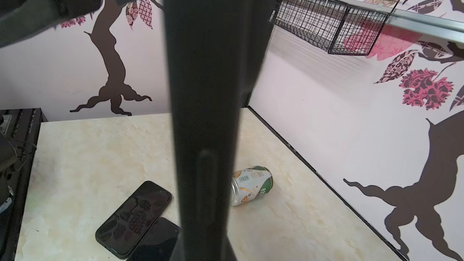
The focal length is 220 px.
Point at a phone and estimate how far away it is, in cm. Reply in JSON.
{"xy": [124, 228], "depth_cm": 40.7}
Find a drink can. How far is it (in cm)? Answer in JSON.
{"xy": [252, 181], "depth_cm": 49.4}
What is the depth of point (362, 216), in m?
0.589
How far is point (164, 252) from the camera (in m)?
0.389
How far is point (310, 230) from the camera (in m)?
0.494
